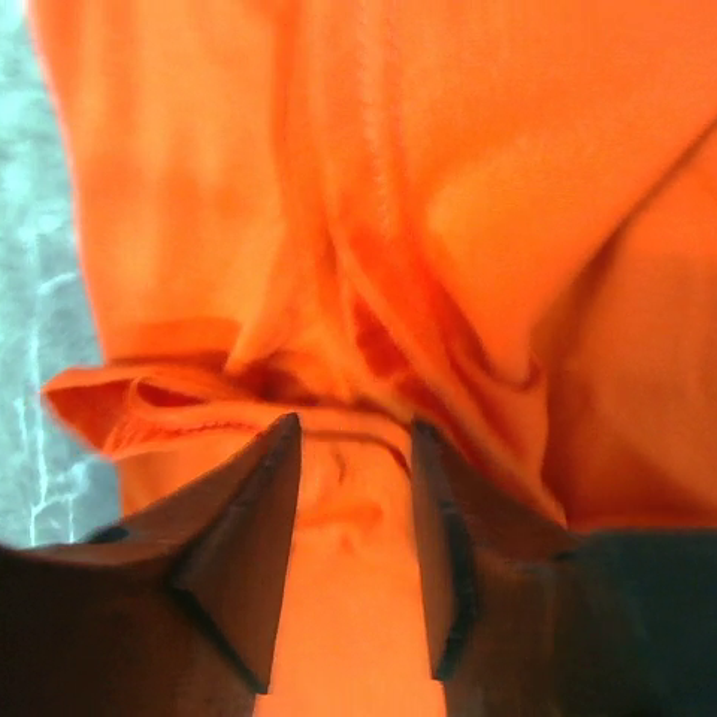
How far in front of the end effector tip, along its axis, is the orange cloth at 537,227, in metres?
0.015 m.
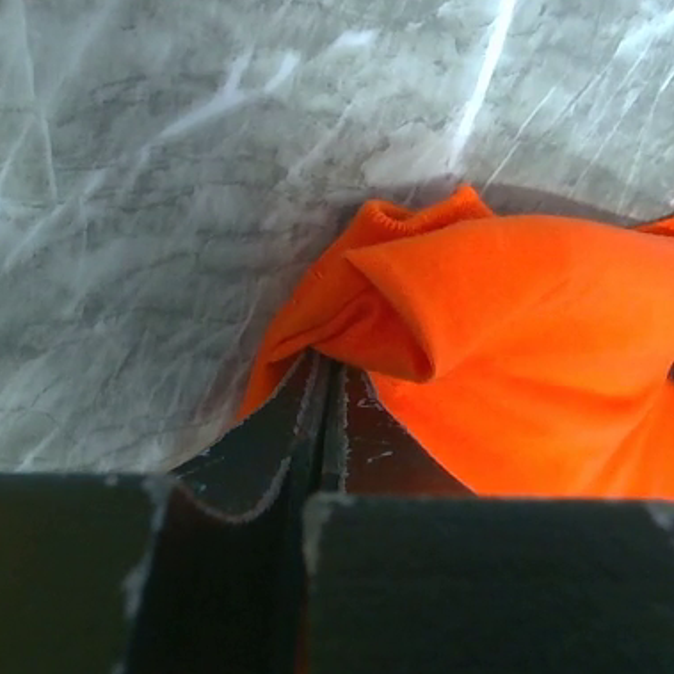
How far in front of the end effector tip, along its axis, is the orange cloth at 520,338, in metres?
0.008 m.
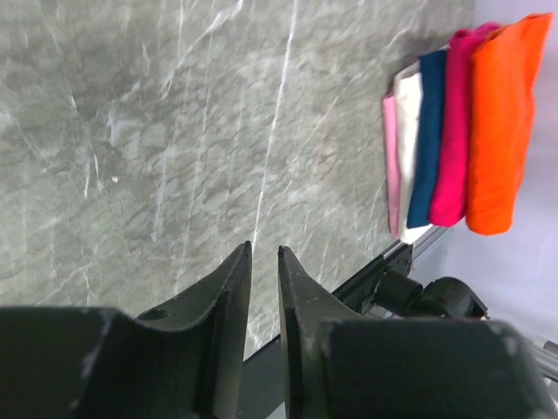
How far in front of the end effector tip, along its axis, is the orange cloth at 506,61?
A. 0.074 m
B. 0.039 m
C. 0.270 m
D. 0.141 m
C
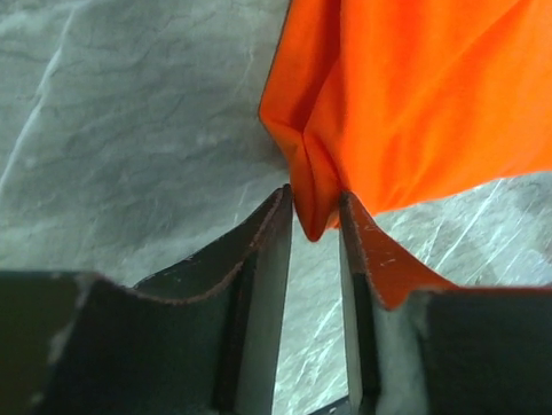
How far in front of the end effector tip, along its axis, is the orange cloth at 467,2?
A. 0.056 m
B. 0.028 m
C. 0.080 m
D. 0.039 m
A
